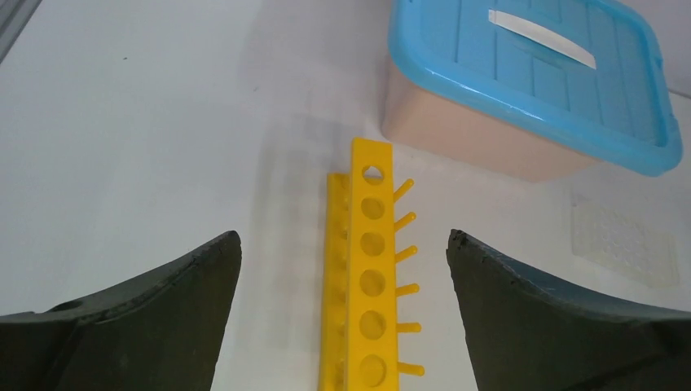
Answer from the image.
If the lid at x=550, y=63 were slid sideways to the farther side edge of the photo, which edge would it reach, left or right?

Left

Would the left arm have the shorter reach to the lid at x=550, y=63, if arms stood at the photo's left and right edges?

No

